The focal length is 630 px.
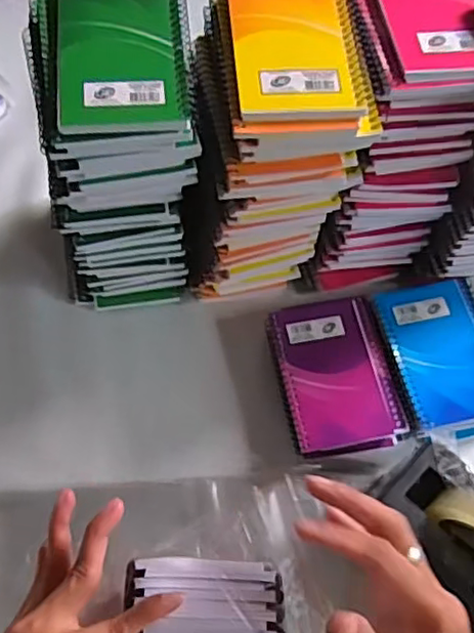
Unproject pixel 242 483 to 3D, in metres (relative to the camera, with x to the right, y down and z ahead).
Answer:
(0.004, 0.144, 0.532)

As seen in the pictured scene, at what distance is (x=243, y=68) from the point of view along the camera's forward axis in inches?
16.92

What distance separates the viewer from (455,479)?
0.466m

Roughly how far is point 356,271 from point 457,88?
19.5cm

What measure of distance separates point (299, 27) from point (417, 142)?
12.4 cm

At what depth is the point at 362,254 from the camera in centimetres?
60.5

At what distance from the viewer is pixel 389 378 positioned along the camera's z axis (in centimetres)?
56.4

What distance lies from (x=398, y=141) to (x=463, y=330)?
19.3cm

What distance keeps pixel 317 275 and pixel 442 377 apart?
14.8cm

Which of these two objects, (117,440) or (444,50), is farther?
(117,440)

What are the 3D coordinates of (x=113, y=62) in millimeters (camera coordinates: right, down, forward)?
(-81, -162, 420)

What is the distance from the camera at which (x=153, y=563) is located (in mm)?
376

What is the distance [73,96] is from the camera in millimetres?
403

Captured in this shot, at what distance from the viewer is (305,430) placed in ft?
1.747

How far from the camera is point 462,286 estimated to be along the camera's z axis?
61.5 cm

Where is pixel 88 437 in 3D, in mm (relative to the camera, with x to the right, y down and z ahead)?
(-133, 109, 549)

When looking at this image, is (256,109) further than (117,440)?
No

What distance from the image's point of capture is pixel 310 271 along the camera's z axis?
0.623 metres

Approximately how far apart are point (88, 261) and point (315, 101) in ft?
0.749

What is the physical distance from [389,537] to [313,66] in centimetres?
29.9

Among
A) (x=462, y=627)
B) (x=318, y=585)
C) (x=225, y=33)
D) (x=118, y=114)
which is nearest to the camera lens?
(x=462, y=627)

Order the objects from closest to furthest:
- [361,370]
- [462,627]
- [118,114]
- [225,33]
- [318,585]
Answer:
[462,627] < [118,114] < [225,33] < [318,585] < [361,370]
